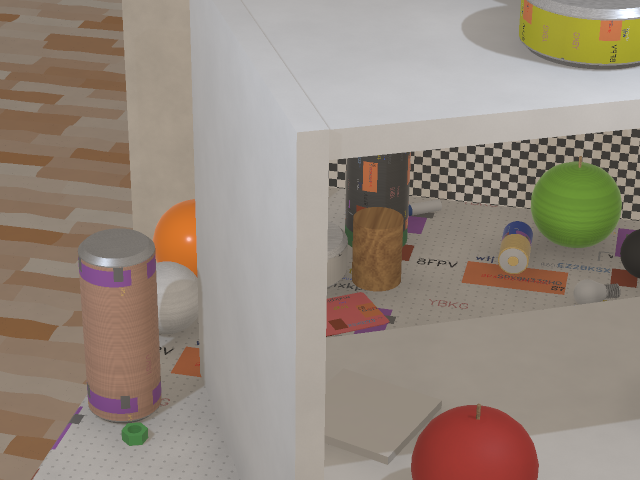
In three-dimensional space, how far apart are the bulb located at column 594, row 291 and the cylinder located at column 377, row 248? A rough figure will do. Around 7in.
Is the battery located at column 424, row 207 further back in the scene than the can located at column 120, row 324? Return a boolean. True
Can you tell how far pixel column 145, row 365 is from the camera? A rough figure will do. Around 43in.
